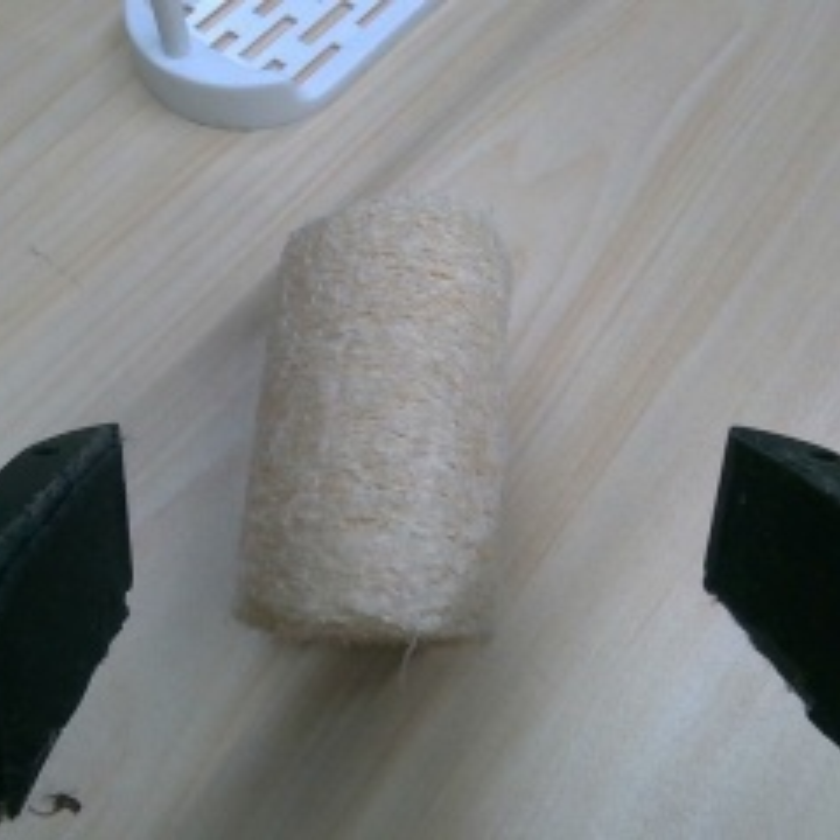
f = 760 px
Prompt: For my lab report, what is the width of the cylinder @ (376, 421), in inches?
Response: 1.7

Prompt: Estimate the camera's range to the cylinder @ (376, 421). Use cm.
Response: 12.7

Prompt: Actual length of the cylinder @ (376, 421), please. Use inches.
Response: 3.1

